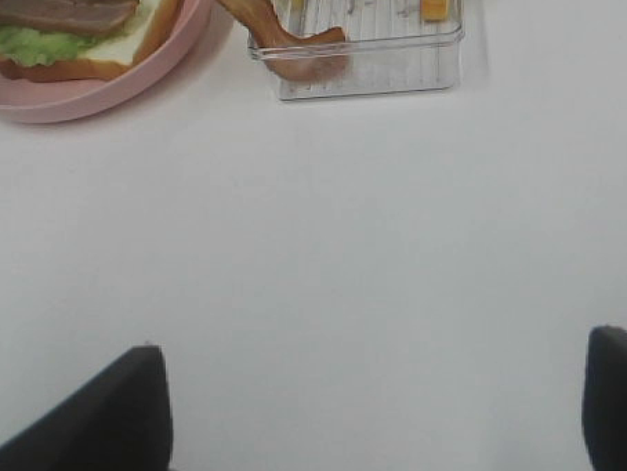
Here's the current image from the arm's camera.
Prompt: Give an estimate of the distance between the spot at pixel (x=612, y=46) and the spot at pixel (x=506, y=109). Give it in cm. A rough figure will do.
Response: ~9 centimeters

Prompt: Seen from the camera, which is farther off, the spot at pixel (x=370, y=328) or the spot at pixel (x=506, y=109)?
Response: The spot at pixel (x=506, y=109)

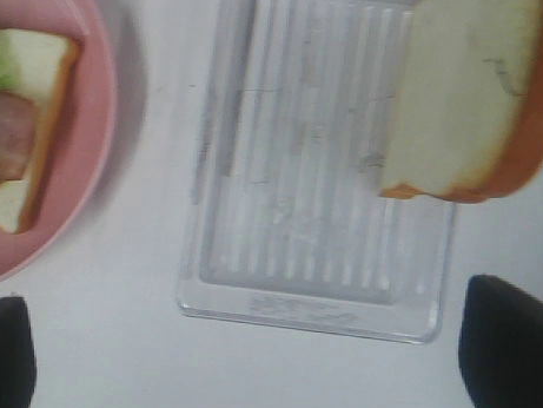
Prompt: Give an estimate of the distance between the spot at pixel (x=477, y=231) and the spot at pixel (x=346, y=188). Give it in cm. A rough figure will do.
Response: ~8 centimeters

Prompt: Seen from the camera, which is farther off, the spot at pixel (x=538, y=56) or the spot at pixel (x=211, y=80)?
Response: The spot at pixel (x=211, y=80)

